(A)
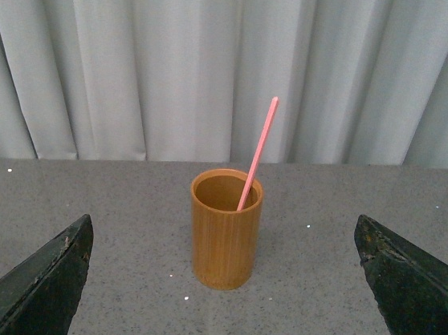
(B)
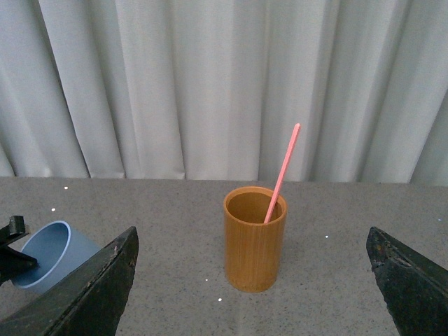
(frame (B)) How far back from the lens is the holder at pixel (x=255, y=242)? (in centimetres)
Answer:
34.5
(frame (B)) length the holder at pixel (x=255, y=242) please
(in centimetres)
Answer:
14.8
